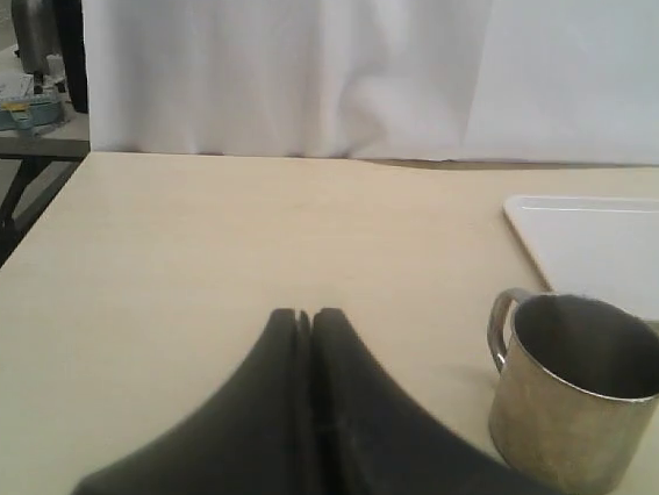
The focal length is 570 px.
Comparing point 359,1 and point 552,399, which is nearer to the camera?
point 552,399

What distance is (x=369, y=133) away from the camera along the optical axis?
0.668 metres

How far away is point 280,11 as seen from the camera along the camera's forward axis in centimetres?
59.0

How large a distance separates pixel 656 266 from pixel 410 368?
26.6 cm

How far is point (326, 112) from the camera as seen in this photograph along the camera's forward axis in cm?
64.8

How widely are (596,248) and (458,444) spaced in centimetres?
52.0

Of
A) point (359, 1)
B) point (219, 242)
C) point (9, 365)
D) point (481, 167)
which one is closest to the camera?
point (9, 365)

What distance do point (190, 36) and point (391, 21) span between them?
0.216 metres

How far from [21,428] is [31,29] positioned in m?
0.820

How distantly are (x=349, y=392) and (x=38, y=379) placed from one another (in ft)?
1.161

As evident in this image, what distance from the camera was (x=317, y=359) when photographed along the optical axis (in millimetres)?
100

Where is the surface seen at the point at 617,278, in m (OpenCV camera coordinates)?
(0.244, 0.026, 0.498)

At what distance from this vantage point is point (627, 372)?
0.332 meters

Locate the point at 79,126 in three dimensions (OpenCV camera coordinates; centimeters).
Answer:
(-34.7, -16.9, 78.6)

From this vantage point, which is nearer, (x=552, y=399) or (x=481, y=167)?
(x=552, y=399)

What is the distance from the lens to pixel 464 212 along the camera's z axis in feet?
1.930

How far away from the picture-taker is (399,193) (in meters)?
0.620

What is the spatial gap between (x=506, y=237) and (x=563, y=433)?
10.74 inches

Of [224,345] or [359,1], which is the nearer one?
[224,345]

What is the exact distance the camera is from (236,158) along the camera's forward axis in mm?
679

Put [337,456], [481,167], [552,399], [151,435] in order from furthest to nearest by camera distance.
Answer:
[481,167]
[151,435]
[552,399]
[337,456]

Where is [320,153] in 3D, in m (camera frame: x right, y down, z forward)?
(-0.011, -0.112, 0.679)

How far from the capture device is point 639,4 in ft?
1.993
